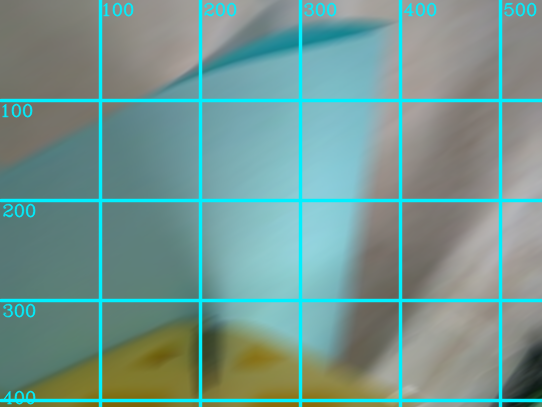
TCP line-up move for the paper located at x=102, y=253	Left: 0.012 m, up: 0.028 m
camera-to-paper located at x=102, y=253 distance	0.071 m
